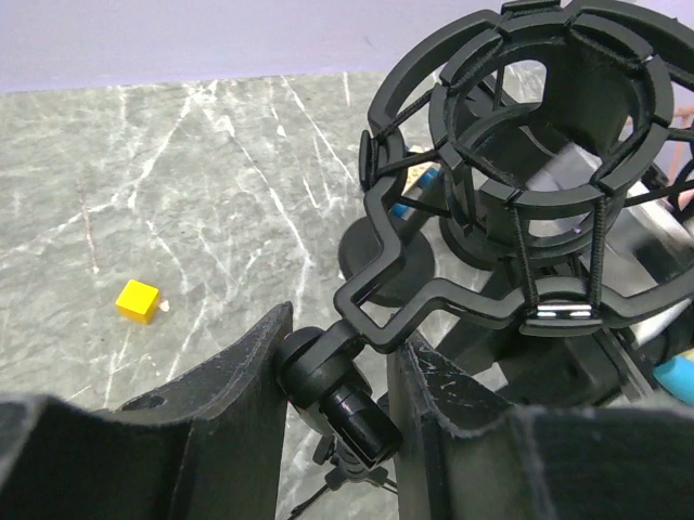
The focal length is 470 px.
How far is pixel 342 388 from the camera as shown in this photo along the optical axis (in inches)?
4.53

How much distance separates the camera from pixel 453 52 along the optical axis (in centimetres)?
13.1

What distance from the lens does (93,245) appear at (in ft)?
1.429

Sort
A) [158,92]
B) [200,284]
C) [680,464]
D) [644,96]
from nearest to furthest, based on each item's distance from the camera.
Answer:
1. [680,464]
2. [644,96]
3. [200,284]
4. [158,92]

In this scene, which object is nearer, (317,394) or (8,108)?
(317,394)

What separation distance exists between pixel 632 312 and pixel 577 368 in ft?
0.312

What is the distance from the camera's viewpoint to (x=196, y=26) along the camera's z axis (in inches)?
20.16

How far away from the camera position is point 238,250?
0.475m

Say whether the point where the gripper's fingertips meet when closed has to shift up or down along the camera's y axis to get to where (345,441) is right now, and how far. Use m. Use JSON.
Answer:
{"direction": "down", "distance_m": 0.026}

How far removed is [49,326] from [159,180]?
0.175 m

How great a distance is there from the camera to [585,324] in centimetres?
10.2

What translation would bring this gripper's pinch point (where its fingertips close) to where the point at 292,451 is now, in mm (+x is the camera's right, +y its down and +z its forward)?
(-45, 145, 251)

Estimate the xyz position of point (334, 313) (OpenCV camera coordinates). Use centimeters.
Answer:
(-1.2, 5.4, 47.2)

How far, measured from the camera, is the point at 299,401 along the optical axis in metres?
0.114

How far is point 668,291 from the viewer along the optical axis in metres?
0.101

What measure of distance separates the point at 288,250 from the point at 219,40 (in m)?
0.259

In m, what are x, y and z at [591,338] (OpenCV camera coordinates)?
(0.100, 0.032, 0.187)

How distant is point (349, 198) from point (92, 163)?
269mm

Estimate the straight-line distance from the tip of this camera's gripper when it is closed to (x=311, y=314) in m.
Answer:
0.318

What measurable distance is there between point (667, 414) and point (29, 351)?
1.475 feet

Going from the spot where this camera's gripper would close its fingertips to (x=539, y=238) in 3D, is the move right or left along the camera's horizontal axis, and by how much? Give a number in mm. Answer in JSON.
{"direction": "right", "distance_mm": 48}

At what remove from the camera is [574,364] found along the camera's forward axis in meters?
0.185

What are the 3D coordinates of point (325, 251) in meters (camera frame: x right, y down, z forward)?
(-0.022, -0.009, 0.503)

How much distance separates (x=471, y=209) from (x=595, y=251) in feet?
0.101

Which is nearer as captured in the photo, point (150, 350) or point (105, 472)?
point (105, 472)

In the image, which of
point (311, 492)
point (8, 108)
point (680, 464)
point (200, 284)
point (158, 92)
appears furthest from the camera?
point (158, 92)
